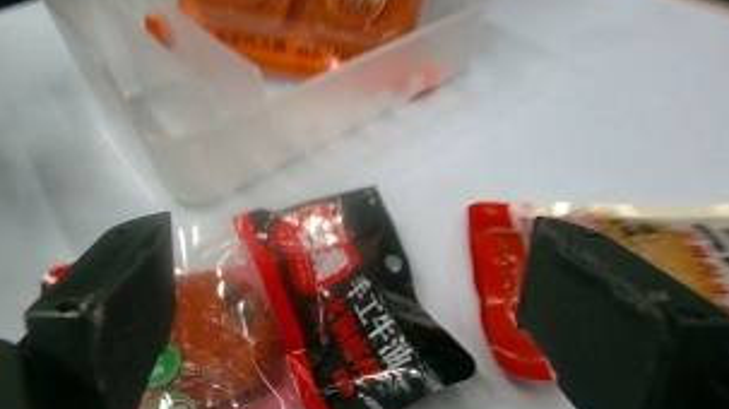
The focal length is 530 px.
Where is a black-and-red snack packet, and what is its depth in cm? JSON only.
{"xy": [371, 354], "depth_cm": 19.0}
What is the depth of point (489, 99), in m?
0.32
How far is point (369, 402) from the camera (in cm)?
18.1
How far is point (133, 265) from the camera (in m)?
0.08
